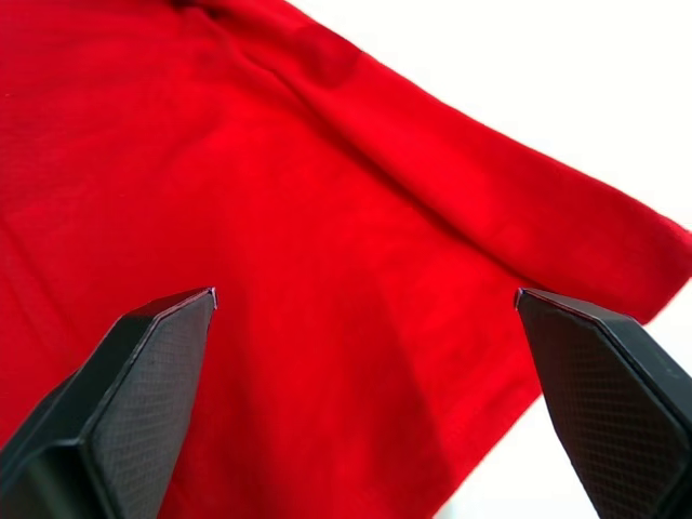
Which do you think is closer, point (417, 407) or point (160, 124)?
point (417, 407)

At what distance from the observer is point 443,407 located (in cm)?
12.7

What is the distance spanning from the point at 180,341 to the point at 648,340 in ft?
0.266

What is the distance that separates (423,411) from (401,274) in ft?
0.166

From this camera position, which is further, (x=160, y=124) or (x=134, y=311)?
(x=160, y=124)

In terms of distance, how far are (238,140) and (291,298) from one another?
3.69 inches

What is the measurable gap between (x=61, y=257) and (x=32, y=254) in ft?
0.037

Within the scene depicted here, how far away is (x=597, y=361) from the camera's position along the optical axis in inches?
2.72

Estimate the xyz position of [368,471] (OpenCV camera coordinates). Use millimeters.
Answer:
(6, 60, 116)

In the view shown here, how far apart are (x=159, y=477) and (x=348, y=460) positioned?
0.061 metres

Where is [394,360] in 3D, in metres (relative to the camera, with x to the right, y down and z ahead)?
(0.015, 0.033, 0.135)

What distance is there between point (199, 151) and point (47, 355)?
4.12 inches

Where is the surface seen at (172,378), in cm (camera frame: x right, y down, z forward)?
(-3.1, 2.2, 7.6)

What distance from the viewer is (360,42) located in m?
0.269

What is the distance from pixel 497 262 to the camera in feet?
0.524

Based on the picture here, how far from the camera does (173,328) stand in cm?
7.8

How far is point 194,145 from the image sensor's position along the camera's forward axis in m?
0.199

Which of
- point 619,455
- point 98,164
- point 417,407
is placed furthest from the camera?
point 98,164

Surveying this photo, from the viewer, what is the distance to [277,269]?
159 mm

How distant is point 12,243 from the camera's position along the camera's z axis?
0.164 m

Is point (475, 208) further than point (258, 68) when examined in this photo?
No

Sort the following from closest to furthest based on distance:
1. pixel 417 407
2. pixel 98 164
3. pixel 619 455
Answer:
1. pixel 619 455
2. pixel 417 407
3. pixel 98 164

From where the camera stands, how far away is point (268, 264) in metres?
0.160
